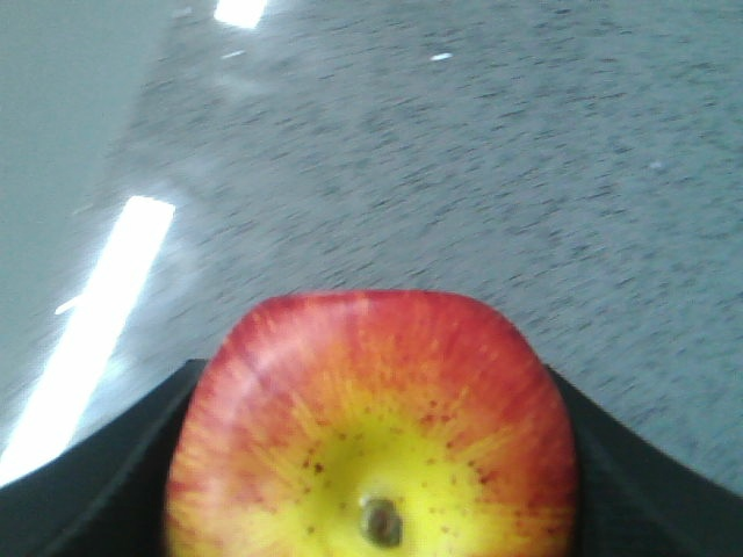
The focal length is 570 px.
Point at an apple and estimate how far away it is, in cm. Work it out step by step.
Position in the image: (362, 422)
Endpoints: (184, 423), (569, 423)
Apparent size = 569 − 184 = 385 px
Actual size ≈ 5.7 cm
Depth = focal length × actual size ÷ apparent size = 570 × 5.7 ÷ 385 = 8.4 cm
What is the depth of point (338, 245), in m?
0.240
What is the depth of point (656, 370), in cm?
22.8
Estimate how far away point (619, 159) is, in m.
0.258
